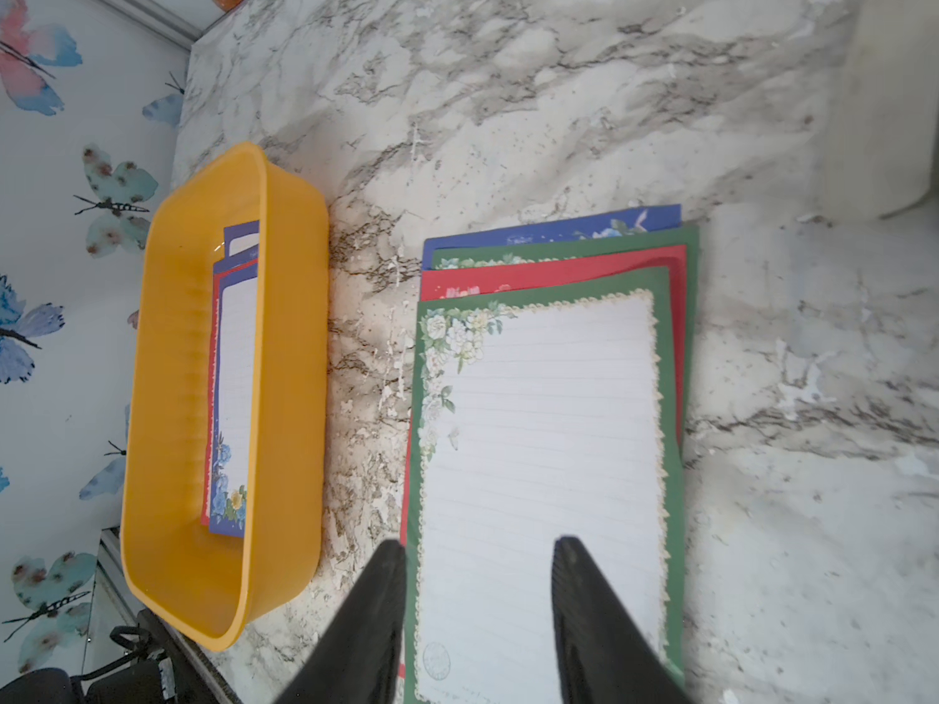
The TCP must translate sideways to align with the stationery paper seen at (545, 390), by 4 cm right.
To bring the tool in line with the yellow plastic tray seen at (208, 580), nudge it left.
The forward distance from the fingertips along the gripper's pointing direction to the yellow plastic tray seen at (208, 580) is 17 cm.
The fingertips would come level with the stationery paper seen at (545, 390) after a forward move of 14 cm.
